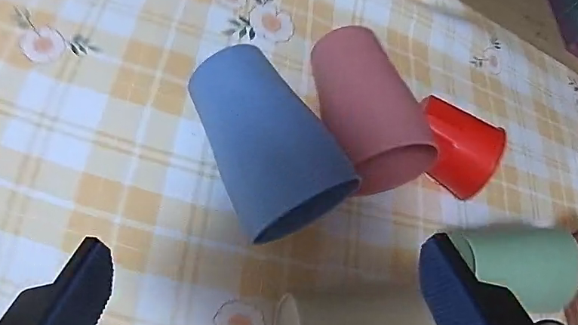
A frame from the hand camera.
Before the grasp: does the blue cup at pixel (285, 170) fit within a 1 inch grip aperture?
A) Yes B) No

B) No

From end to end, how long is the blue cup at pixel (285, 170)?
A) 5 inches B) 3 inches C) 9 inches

A) 5 inches

